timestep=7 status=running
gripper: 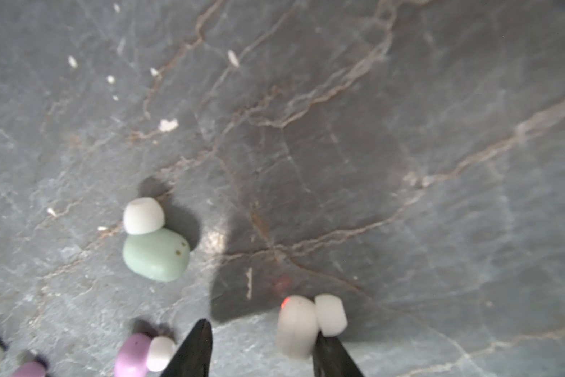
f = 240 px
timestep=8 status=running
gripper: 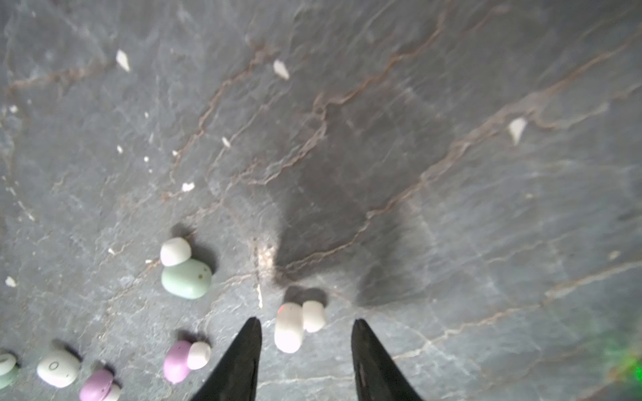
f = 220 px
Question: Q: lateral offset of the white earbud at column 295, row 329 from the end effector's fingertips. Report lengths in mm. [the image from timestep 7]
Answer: right: 13

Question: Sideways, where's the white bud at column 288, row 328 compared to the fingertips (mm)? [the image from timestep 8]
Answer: left: 8

